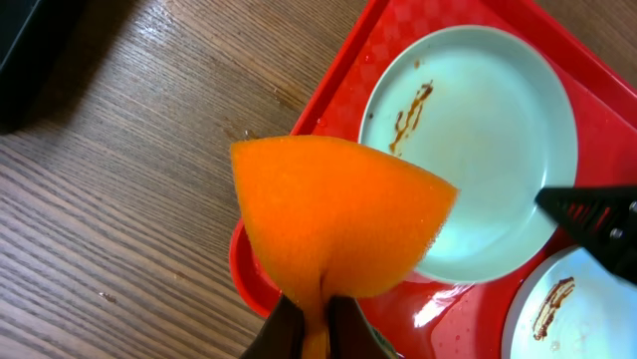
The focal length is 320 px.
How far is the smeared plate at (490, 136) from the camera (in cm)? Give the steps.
Physical span: about 19.4 cm
Edge pixels: (427, 36), (526, 262)
Apparent span = sqrt((526 - 427)^2 + (262 - 36)^2) = 247 px
Distance = focal length * physical span / apparent span = 320 * 19.4 / 247 = 25.1 cm
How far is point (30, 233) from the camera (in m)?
0.199
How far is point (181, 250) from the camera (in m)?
0.218
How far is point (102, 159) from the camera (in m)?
0.205
